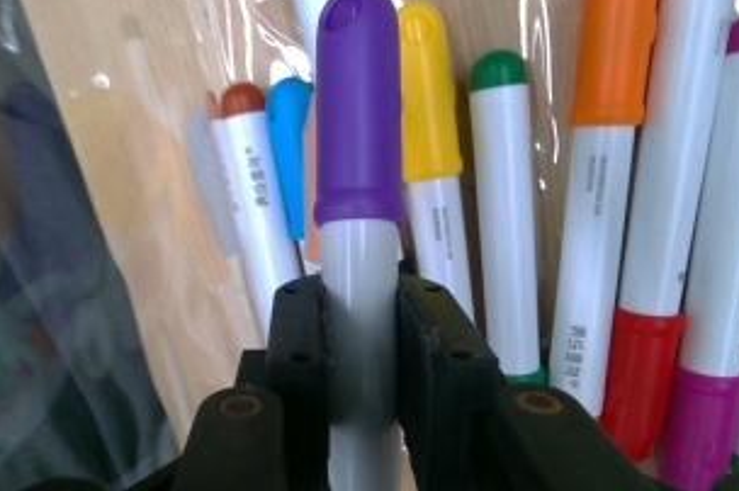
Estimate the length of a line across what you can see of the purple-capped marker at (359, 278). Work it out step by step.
True span ≈ 1.4 cm
Opposite edges: (322, 278), (397, 278)
Span in the image = 397 - 322 = 75 px
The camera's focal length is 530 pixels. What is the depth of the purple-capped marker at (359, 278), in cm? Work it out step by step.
Distance from the camera = focal length * true span / span in the image = 530 * 1.4 / 75 = 9.9 cm
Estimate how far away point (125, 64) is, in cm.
17.7
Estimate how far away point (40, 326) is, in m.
0.219
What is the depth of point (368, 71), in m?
0.095
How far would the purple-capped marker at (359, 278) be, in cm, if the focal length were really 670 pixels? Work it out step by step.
Distance from the camera = focal length * true span / span in the image = 670 * 1.4 / 75 = 12.5 cm
